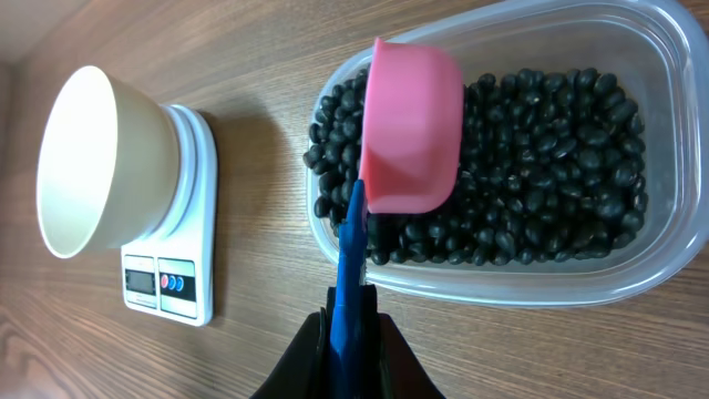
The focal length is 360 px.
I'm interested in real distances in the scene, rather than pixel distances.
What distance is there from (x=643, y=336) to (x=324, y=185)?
16.7cm

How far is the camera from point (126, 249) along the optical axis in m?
0.402

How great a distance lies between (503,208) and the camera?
169mm

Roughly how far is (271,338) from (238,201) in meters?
0.127

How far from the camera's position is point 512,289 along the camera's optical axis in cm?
13.6

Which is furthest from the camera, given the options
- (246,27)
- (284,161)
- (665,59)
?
(246,27)

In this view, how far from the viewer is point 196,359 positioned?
352 mm

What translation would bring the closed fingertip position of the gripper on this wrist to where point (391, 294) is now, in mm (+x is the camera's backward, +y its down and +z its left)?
(-146, 29, -28)

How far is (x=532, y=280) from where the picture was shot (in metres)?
0.134

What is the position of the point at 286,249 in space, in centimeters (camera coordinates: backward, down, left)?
(-29.8, 4.2, 5.3)

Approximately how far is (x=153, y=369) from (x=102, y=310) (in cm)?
14.7

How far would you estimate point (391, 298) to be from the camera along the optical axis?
240 mm

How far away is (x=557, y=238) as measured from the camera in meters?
0.152

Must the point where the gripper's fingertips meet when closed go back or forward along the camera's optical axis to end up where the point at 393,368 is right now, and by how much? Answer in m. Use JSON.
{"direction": "back", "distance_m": 0.030}

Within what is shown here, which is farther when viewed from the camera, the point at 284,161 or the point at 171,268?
the point at 171,268

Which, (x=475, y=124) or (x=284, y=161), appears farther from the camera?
(x=284, y=161)

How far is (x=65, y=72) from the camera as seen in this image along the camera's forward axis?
643mm

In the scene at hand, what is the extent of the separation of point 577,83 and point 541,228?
0.225 ft

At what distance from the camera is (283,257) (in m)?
0.299

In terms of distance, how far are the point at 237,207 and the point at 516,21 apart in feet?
0.893

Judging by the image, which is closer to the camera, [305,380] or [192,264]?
[305,380]

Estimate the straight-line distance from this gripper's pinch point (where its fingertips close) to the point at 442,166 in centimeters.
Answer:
7.1

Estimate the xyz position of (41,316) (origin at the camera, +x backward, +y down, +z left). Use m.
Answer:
(-0.602, 0.199, 0.523)

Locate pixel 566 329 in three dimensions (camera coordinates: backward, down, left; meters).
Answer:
(-0.183, 0.067, -0.111)

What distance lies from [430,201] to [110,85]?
0.272 meters

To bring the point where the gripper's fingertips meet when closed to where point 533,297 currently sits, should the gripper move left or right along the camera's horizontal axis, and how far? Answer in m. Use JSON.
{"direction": "right", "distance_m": 0.068}

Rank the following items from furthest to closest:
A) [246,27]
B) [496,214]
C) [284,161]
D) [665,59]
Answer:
[246,27] > [284,161] > [496,214] > [665,59]
